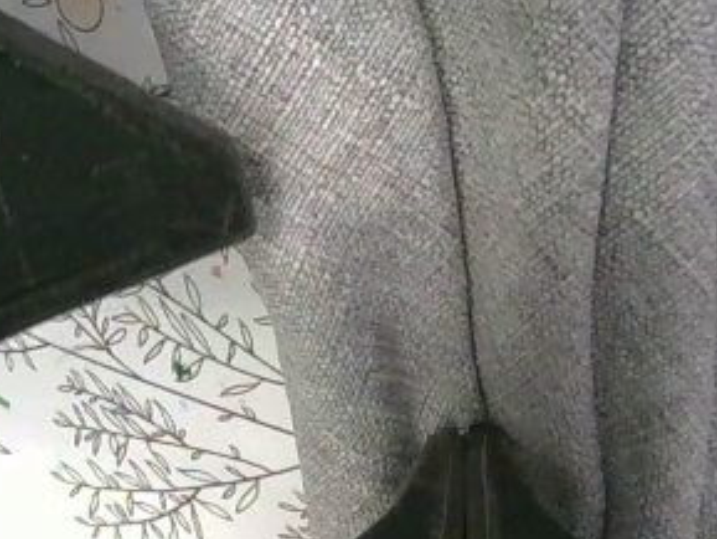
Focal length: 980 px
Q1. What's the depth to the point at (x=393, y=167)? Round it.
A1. Roughly 5 inches.

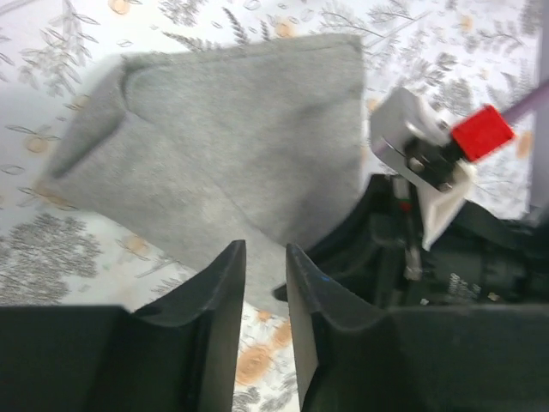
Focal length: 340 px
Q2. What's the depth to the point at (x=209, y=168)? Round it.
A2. Roughly 9 inches.

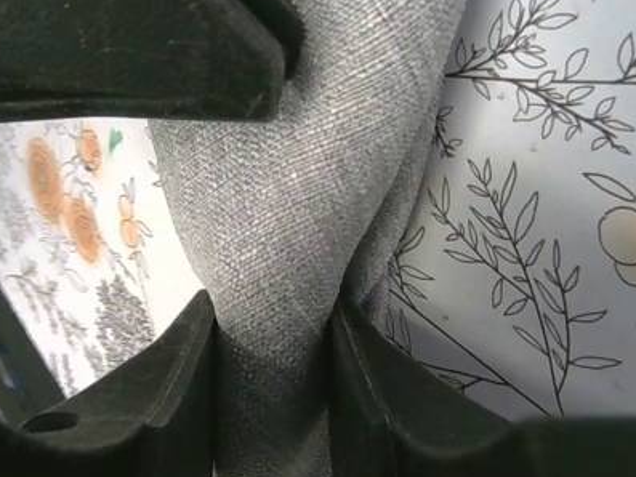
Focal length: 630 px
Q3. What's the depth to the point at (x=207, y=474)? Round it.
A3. Roughly 5 inches.

